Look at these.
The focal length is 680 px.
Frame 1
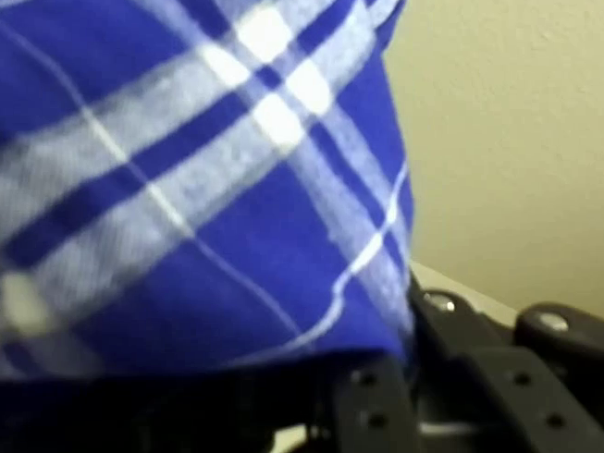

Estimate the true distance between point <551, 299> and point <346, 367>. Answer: I'd say 90.7 cm.
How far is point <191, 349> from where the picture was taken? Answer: 9.0 cm.
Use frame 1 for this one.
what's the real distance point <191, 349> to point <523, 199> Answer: I'd say 81.6 cm.
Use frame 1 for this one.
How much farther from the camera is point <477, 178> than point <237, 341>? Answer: 76.4 cm more distance.
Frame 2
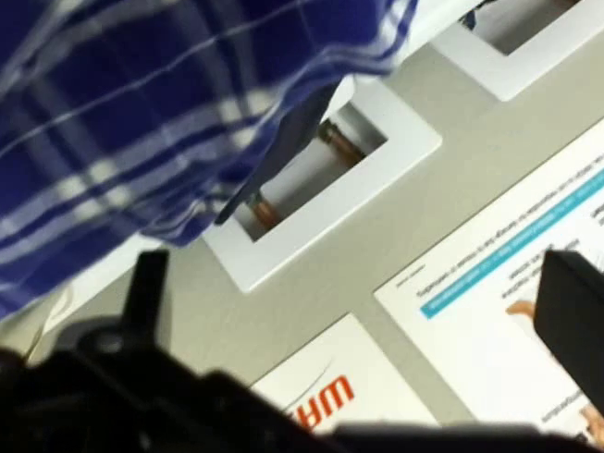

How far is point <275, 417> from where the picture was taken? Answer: 9.1 cm, roughly.
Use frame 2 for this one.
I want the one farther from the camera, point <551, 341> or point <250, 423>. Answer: Point <551, 341> is more distant.
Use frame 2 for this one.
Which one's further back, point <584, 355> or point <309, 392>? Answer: Farther: point <309, 392>
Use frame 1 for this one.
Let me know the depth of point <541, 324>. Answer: Point <541, 324> sits about 12.5 cm away.
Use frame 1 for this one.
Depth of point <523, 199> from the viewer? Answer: About 85.6 cm from the camera.
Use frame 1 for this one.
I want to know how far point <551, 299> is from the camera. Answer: Roughly 94.8 cm.
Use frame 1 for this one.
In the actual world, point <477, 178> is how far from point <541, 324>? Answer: Close to 75.5 cm.
